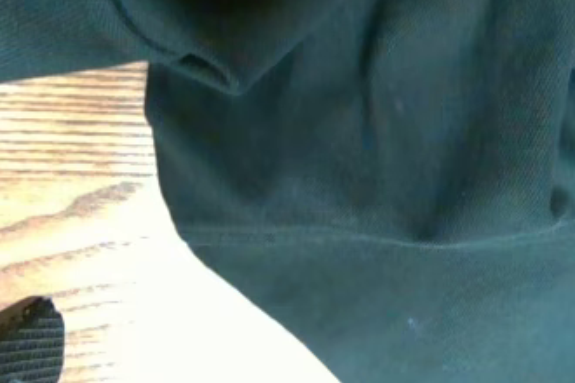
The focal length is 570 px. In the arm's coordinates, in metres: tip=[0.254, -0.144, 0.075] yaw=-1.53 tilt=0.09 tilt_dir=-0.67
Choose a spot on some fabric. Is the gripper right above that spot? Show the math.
Fabric: at (502, 30)
Going straight down, the gripper lands at: (316, 166)
Gap right in the picture ≈ 0.048 m
Gap up in the picture ≈ 0.037 m
Picture right, in the arm's axes = (cos(yaw), sin(yaw)) = (cos(-1.53), sin(-1.53)) = (0.041, -0.999)
Picture up, in the arm's axes = (-sin(yaw), cos(yaw)) = (0.999, 0.041)
Move = gap right × picture right + gap up × picture up = 0.048 × (0.041, -0.999) + 0.037 × (0.999, 0.041) = (0.039, -0.046) m
Target = tip + move = (0.254, -0.144) + (0.039, -0.046) = (0.293, -0.190) m
Length of the move = √(0.039² + (-0.046)²) = 0.060 m
Lined up (within 0.02 m)? 0.060 ≥ 0.02, so no
